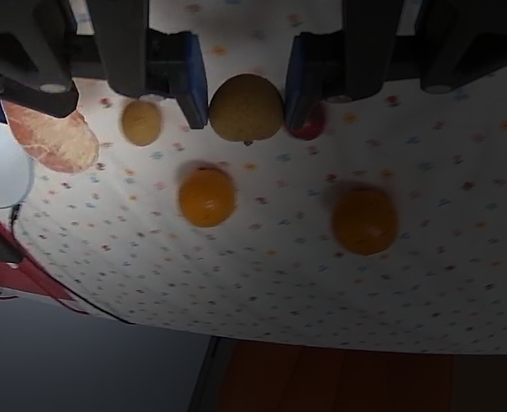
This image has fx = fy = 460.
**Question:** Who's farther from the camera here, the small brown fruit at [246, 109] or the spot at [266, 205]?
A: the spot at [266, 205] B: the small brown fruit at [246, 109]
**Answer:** A

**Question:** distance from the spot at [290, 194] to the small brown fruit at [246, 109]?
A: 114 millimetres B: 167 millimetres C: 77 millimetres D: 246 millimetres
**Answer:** B

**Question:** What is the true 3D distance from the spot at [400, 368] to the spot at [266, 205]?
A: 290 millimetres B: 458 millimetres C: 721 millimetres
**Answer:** C

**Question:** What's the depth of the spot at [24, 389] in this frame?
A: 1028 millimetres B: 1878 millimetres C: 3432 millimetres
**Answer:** A

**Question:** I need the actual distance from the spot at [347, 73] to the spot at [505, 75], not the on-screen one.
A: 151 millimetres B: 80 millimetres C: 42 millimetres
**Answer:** A

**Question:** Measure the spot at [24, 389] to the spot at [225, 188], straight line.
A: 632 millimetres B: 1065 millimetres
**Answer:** B

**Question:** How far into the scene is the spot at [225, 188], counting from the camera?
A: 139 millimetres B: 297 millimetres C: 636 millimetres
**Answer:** B

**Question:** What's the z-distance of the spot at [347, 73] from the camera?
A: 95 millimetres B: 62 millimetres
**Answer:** A

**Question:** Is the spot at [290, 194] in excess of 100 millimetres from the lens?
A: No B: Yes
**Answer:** B

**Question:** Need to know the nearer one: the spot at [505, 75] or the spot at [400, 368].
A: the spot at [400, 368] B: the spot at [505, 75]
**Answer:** B

